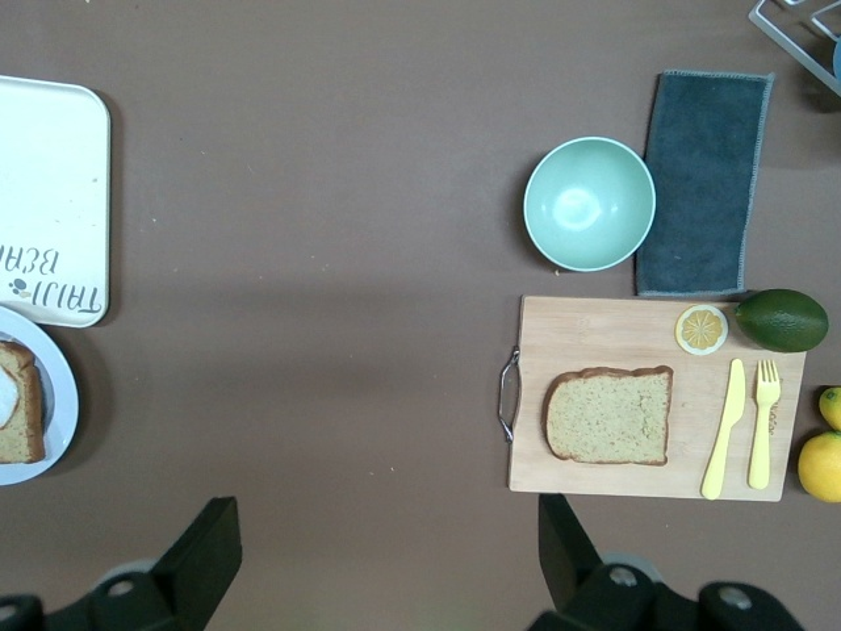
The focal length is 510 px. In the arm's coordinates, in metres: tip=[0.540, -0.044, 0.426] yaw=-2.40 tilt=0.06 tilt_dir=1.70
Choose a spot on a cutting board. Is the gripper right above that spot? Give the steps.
Cutting board: at (568, 334)
Where the gripper would land: (422, 309)
Error right in the picture ≈ 0.165 m
Error up in the picture ≈ -0.030 m
Picture right, in the arm's axes = (cos(yaw), sin(yaw)) = (cos(-2.40), sin(-2.40)) = (-0.737, -0.675)
Picture up, in the arm's axes = (-sin(yaw), cos(yaw)) = (0.675, -0.737)
Move = error right · picture right + error up · picture up = 0.165 · (-0.737, -0.675) + (-0.030) · (0.675, -0.737) = (-0.142, -0.089) m
Target = tip + move = (0.540, -0.044) + (-0.142, -0.089) = (0.398, -0.133) m
Distance to move = √((-0.142)² + (-0.089)²) = 0.168 m
Lined up (within 0.02 m)? 0.168 ≥ 0.02, so no
